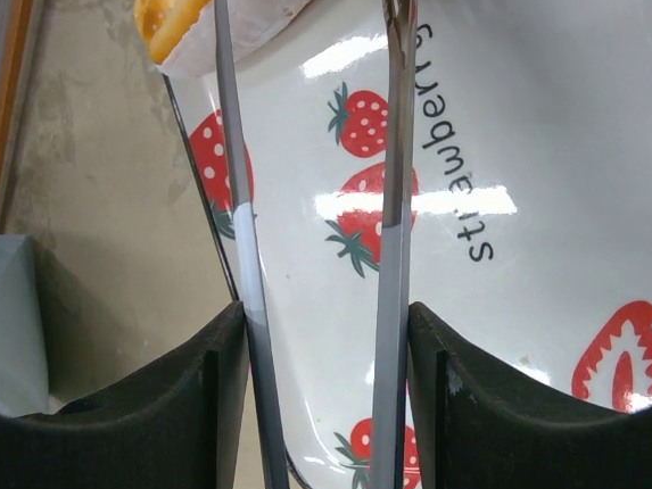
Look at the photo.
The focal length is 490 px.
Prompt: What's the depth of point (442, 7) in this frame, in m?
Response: 0.208 m

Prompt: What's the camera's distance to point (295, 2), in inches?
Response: 9.5 in

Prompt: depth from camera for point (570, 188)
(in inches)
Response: 7.4 in

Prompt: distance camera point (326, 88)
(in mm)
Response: 254 mm

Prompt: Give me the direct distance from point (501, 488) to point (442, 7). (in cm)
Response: 19.8 cm

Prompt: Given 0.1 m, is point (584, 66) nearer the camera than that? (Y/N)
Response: N

